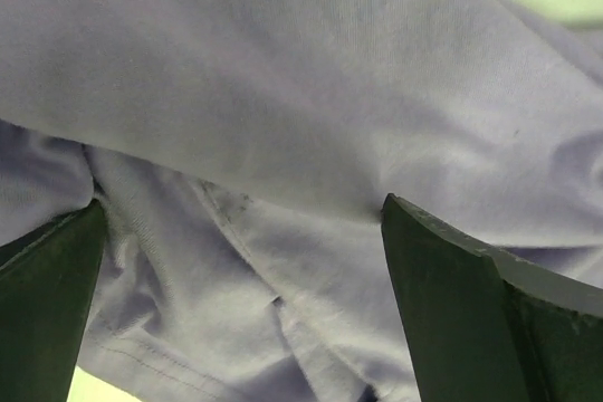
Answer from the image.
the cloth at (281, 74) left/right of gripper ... Right.
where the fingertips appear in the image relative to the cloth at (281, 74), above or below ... Below.
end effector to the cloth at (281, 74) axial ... 0.029 m.
